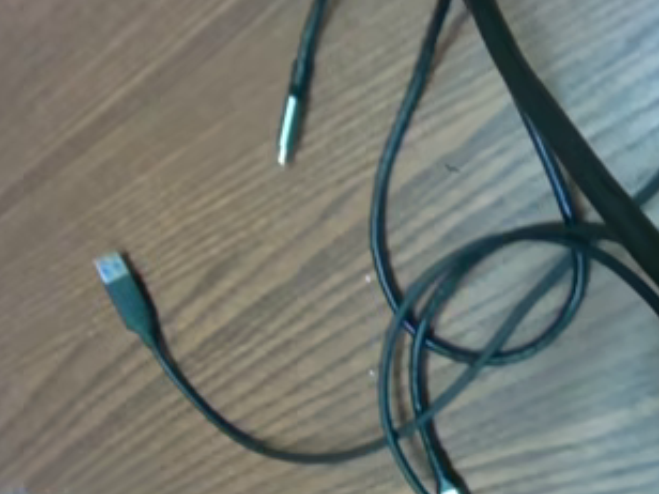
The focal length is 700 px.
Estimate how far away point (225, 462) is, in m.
0.327
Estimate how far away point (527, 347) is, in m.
0.261
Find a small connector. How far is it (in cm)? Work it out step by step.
Pixel: (127, 294)
Opposite edges: (108, 255), (151, 341)
Size in the image = sqrt((151 - 108)**2 + (341 - 255)**2) = 96 px
Real size ~ 4.9 cm
Depth = focal length * real size / size in the image = 700 * 4.9 / 96 = 35.7 cm
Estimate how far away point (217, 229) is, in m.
0.315
